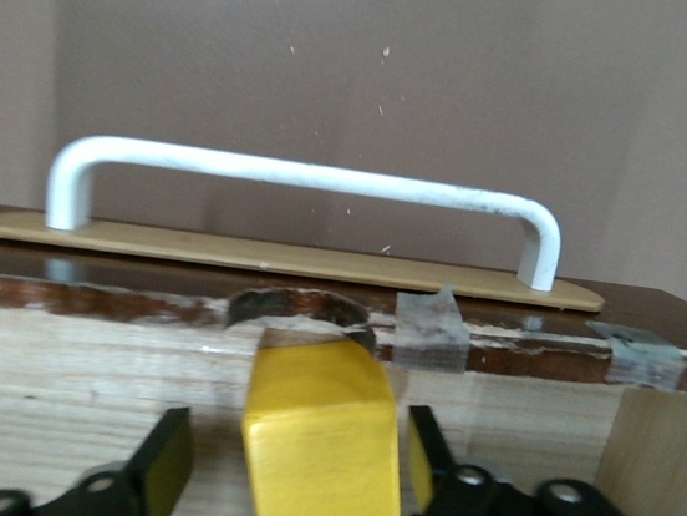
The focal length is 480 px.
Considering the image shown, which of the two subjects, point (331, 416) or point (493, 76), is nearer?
point (331, 416)

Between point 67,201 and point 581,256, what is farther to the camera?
point 581,256

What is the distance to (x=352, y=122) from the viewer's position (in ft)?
0.953

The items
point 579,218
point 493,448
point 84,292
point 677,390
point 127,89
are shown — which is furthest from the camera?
point 579,218

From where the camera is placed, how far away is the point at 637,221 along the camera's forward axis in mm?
327

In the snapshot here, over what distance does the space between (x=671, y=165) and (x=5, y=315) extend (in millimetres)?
381

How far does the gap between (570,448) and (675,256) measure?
191 mm

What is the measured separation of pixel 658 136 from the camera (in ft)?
1.016

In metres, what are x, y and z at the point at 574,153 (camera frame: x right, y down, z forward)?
(0.147, -0.067, 0.309)

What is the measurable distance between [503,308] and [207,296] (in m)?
0.087

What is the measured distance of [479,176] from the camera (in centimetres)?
30.8

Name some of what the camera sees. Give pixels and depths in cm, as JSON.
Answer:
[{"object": "handle", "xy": [304, 178], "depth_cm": 14.8}, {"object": "block", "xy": [319, 438], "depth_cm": 15.0}]

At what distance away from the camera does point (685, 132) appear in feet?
1.019

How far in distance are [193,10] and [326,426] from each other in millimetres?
236

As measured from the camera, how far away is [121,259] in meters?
0.137

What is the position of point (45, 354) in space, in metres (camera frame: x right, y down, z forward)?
(-0.121, 0.039, 0.192)

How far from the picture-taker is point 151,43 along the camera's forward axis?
0.267m

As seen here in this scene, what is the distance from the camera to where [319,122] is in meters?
0.289
